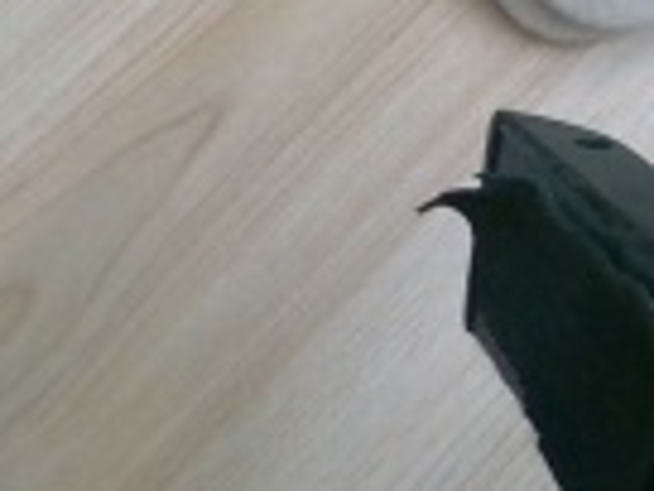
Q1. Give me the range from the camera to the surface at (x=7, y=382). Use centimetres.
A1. 18.2 cm

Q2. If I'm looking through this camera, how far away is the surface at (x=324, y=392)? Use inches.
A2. 7.7 in

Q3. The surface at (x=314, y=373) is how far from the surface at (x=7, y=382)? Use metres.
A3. 0.056 m

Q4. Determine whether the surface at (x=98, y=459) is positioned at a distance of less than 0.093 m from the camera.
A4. no

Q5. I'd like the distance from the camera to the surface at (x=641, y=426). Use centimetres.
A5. 8.6 cm

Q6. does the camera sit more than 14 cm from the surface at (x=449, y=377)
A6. yes

